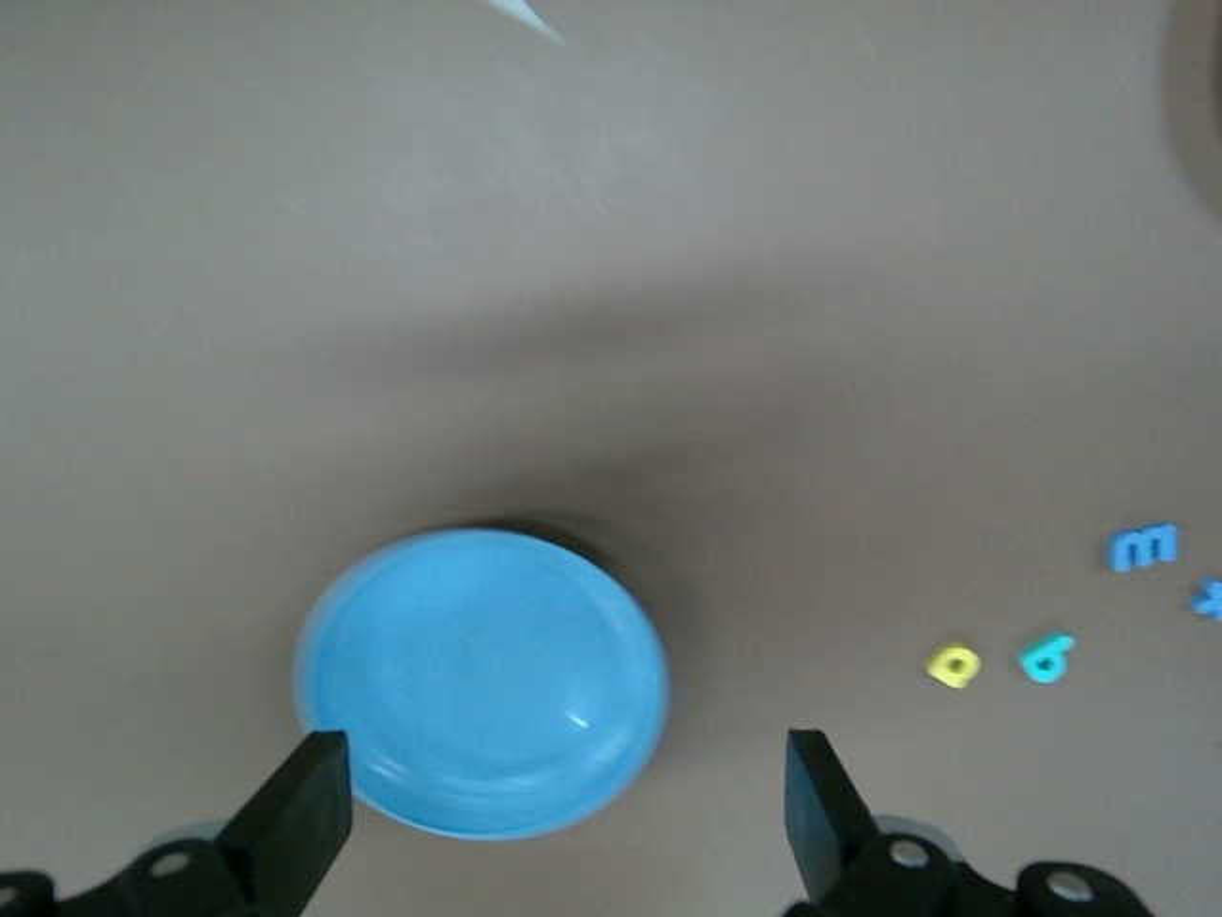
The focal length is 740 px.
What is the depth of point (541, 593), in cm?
41.1
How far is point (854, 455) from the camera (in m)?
0.406
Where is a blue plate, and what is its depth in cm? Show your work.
Location: (489, 673)
Edge pixels: (296, 683), (665, 683)
Apparent span = 665 - 296 = 369 px
Actual span: about 20.0 cm
Distance = focal length * actual span / apparent span = 740 * 20.0 / 369 = 40.1 cm
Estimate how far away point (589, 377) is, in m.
0.384
